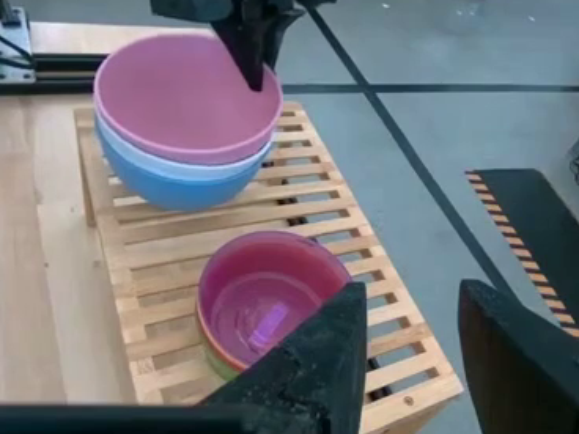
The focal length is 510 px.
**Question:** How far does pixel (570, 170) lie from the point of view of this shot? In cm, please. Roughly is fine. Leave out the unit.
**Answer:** 249

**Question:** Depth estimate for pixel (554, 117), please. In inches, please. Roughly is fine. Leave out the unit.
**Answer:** 111

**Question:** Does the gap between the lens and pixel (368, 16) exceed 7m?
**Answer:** No

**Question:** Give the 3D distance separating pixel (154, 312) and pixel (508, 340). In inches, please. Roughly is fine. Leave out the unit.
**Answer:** 15

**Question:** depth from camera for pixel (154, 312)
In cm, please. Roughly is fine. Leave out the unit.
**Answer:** 42

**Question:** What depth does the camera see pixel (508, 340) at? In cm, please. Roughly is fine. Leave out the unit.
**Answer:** 7

